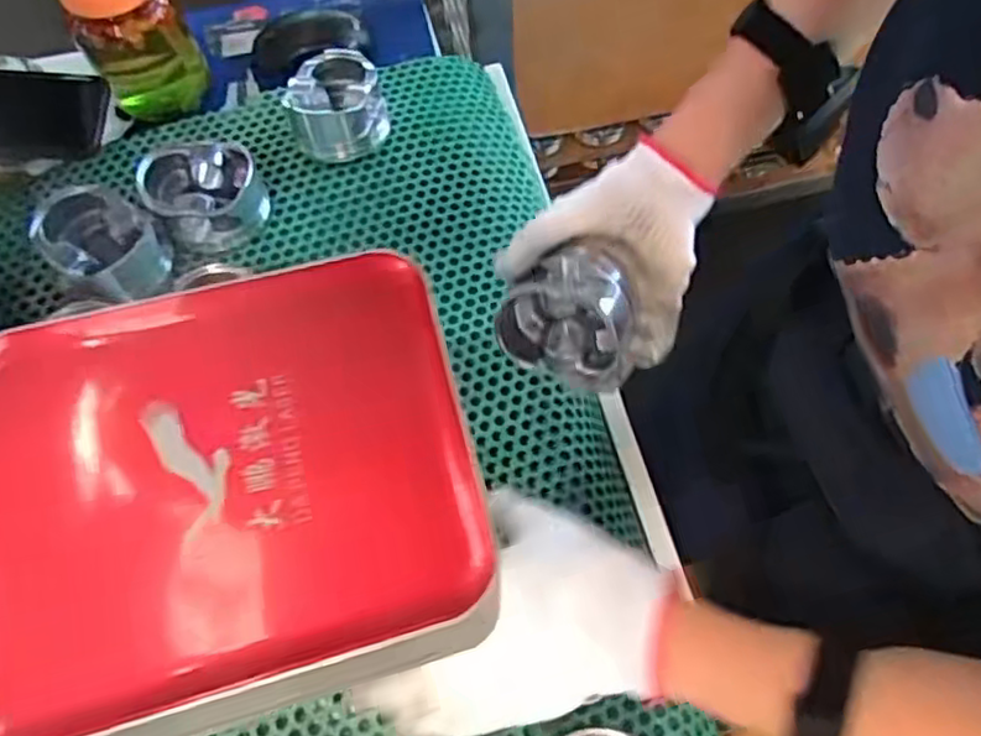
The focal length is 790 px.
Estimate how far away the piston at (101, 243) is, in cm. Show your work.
Endpoints: (30, 243), (169, 243)
Real span ≈ 10.8 cm
Span in pixels = 169 − 30 = 139 px
Depth = focal length × real span ÷ span in pixels = 790 × 10.8 ÷ 139 = 61.4 cm
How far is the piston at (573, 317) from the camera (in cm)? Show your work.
Endpoints: (584, 239), (584, 393)
Real span ≈ 10.2 cm
Span in pixels = 393 − 239 = 154 px
Depth = focal length × real span ÷ span in pixels = 790 × 10.2 ÷ 154 = 52.3 cm
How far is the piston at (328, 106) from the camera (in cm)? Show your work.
Endpoints: (333, 49), (333, 164)
Real span ≈ 10.1 cm
Span in pixels = 164 − 49 = 115 px
Depth = focal length × real span ÷ span in pixels = 790 × 10.1 ÷ 115 = 69.4 cm
